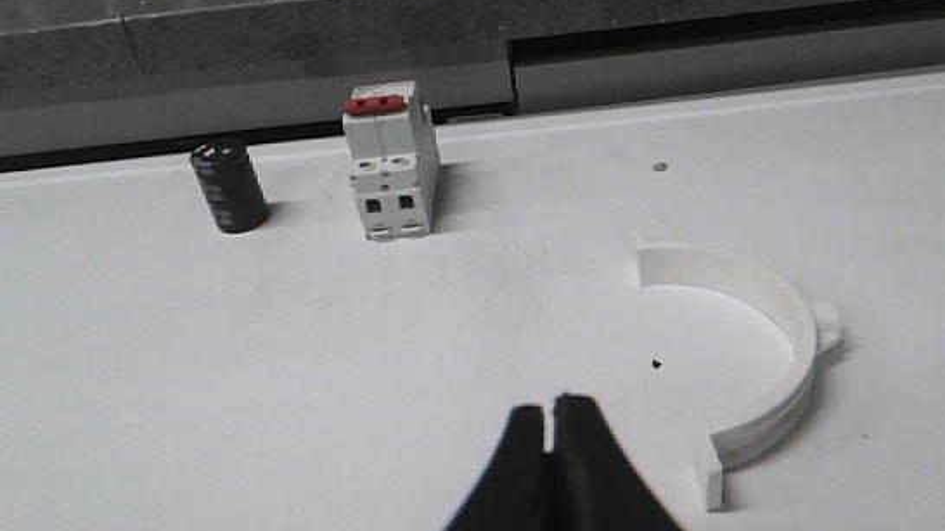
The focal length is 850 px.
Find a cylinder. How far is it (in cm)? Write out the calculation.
Pixel: (220, 163)
Opposite edges: (213, 140), (245, 230)
Apparent size = √((245 − 213)² + (230 − 140)²) = 96 px
True size ≈ 5.3 cm
Distance from the camera = focal length × true size ÷ apparent size = 850 × 5.3 ÷ 96 = 46.9 cm
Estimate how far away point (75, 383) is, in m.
0.393
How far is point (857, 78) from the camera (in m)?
0.564
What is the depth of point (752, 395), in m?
0.339
